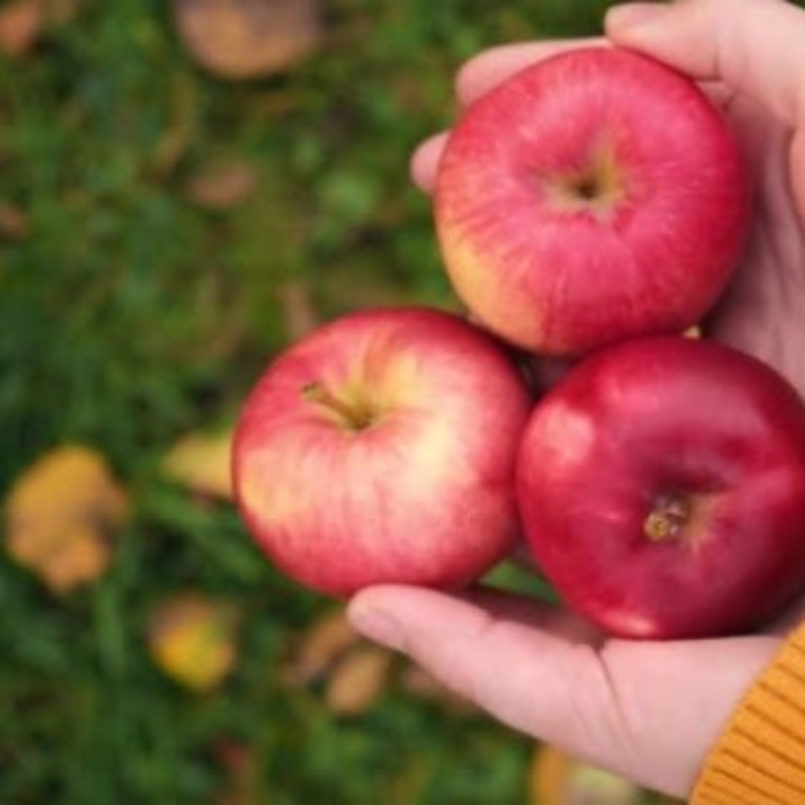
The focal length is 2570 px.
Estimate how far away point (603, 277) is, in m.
0.587
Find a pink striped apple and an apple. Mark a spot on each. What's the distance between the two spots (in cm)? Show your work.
Pink striped apple: at (590, 203), depth ≈ 58.7 cm
Apple: at (676, 488), depth ≈ 57.5 cm
Difference in the image plane ≈ 6.7 cm
Depth difference = 58.7 - 57.5 = 1.2 cm
Straight-line distance = √(difference in the image plane² + depth difference²) = √(6.7² + 1.2²) = 6.8 cm
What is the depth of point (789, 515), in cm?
57.7
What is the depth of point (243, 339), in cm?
75.0
